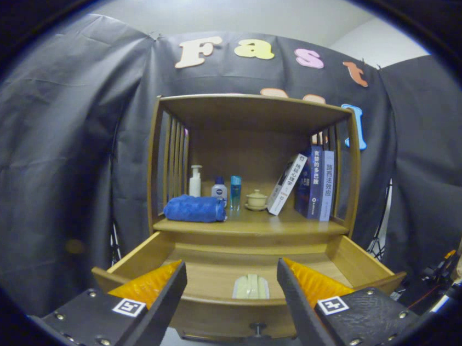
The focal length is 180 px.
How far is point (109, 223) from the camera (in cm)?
66.1
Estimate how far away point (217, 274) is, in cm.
40.6
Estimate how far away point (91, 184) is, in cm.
59.9
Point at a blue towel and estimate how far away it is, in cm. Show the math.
Position in the image: (187, 208)
Edges: (165, 206), (225, 210)
Size in the image = sqrt((225 - 165)**2 + (210 - 206)**2) = 60 px
Real size ~ 16.6 cm
Distance from the camera = focal length * real size / size in the image = 180 * 16.6 / 60 = 49.8 cm
